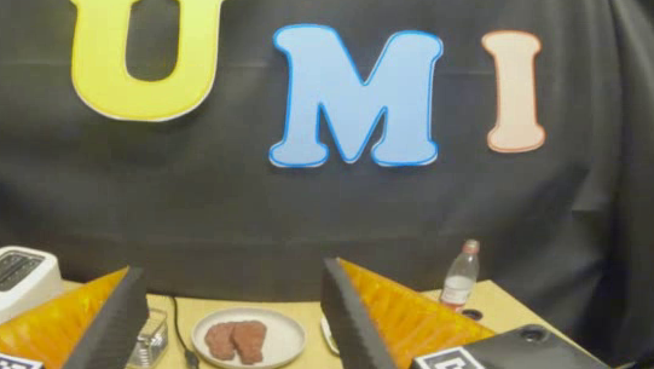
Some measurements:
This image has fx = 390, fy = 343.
**Which is closer to the camera if you compare the spot at pixel 328,149 and the spot at pixel 210,52?**
spot at pixel 210,52

**For the log: distance between the spot at pixel 334,107 and the spot at pixel 210,52 in cm? Roughly is fine. Leave out the unit.**
28

**Which is the closer of the two, the spot at pixel 365,51 or the spot at pixel 417,259?**
spot at pixel 365,51

**How far away does the spot at pixel 334,107 sit from the point where this was shot in cm? Roughly is fine. Leave out the unit.**
79

**Guess how far the spot at pixel 317,44 is from the lens. Use cm. Roughly is fine. Leave out the unit.**
73

